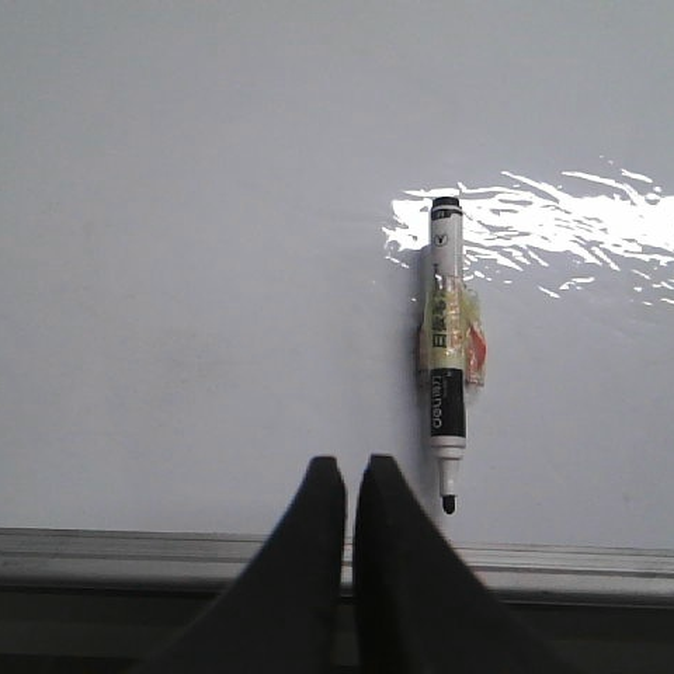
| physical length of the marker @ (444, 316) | 0.136 meters |
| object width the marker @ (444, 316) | 0.016 meters |
